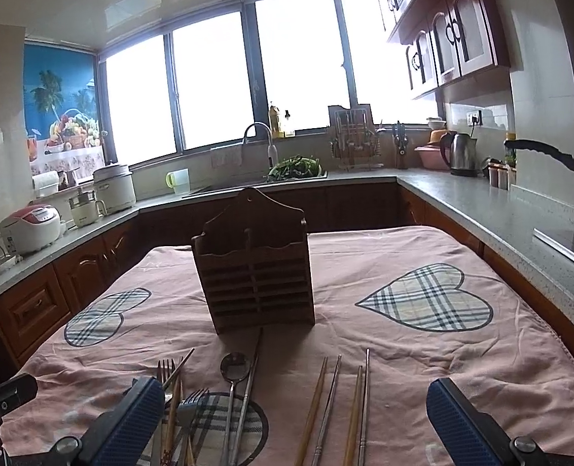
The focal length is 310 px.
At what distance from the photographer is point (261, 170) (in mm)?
2084

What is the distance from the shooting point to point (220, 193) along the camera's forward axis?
1616mm

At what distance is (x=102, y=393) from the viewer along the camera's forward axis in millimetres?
298

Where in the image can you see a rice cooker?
[32,229]

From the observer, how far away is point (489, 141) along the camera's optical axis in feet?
4.510

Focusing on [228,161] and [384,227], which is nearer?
[384,227]

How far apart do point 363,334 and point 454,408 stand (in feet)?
0.998

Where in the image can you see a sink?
(260, 181)

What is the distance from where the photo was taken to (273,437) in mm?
232

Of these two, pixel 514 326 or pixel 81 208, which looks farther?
pixel 81 208

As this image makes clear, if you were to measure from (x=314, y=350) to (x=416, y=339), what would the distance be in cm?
12.6

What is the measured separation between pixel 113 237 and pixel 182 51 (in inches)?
65.43

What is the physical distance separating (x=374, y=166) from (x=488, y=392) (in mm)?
1755

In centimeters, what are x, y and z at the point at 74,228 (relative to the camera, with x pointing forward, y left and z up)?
(150.8, 122.5, 8.0)

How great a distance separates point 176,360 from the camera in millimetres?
358

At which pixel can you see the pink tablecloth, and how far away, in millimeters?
(389, 340), 346 millimeters

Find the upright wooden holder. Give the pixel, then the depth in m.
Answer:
[255,274], 0.397 m

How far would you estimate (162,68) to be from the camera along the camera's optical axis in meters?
2.183

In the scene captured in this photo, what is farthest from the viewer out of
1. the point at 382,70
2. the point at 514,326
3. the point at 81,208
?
the point at 382,70

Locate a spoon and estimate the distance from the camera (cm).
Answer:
[232, 378], 31.4 cm

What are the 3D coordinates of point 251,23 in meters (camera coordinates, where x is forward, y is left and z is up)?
(2.010, 0.278, 1.645)

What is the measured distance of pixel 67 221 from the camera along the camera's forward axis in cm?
157.1
